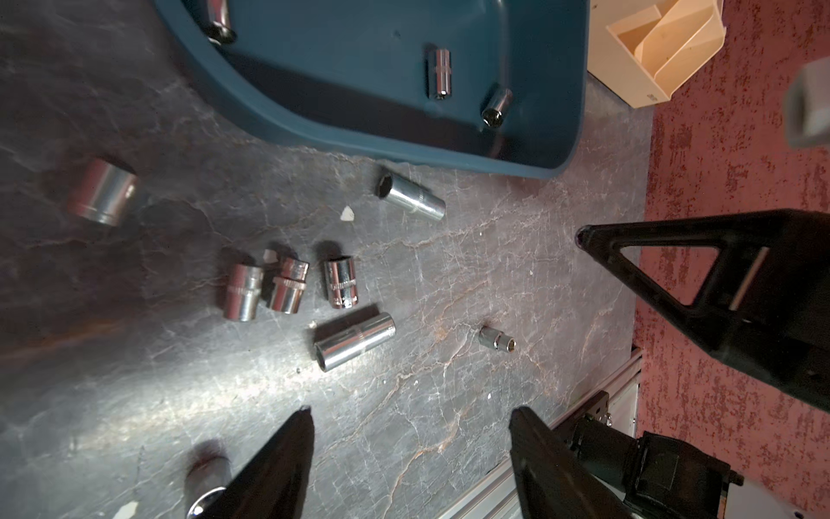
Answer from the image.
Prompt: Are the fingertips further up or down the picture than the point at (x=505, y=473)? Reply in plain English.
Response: In the picture, the fingertips appear further up.

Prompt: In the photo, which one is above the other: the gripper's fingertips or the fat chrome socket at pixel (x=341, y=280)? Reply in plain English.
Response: The fat chrome socket at pixel (x=341, y=280) appears above the gripper's fingertips in the photo.

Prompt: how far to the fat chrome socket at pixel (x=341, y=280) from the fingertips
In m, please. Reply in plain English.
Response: 0.085 m in a straight line.

